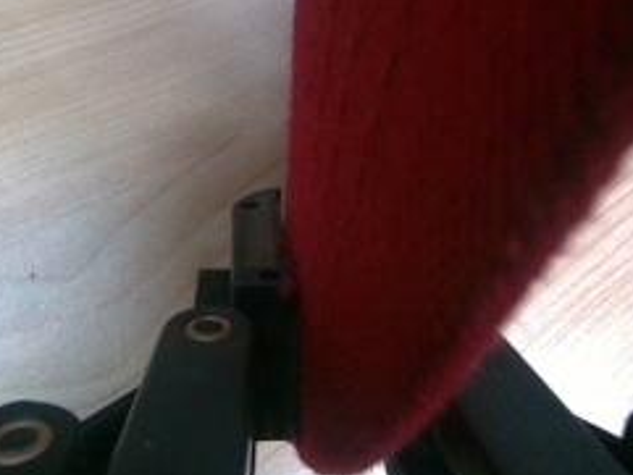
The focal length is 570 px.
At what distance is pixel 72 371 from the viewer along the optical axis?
0.399 ft

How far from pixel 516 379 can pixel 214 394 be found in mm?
35

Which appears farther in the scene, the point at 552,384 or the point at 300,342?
the point at 552,384

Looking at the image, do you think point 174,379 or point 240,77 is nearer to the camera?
point 174,379

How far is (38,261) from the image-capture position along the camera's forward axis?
129 mm

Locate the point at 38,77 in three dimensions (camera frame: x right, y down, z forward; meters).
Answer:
(-0.077, -0.045, 0.149)

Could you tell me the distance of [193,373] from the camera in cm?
6.6

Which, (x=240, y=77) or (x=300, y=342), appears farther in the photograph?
(x=240, y=77)

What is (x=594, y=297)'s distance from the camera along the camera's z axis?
0.17 m

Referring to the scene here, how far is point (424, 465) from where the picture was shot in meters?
0.08

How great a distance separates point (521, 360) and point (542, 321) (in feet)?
0.30

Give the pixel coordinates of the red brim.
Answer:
(460,169)

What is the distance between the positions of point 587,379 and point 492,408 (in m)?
0.10

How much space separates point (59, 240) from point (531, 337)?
0.402 ft

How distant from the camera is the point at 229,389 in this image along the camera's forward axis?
64 mm

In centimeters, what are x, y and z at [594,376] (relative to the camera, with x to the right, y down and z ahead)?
(7.0, 3.6, 15.6)

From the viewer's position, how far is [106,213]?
13.8 centimetres

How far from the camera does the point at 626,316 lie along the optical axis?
0.17 m
